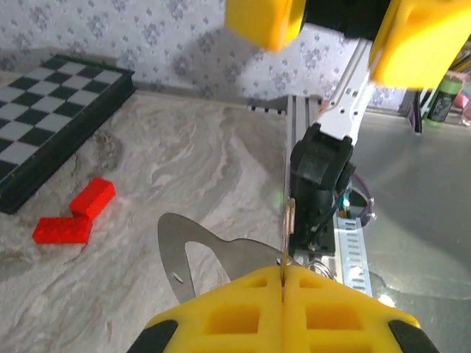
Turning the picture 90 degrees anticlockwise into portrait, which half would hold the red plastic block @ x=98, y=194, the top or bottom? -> bottom
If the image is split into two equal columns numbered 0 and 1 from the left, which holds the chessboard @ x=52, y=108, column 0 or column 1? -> column 0
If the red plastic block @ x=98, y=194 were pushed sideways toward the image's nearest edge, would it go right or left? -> left
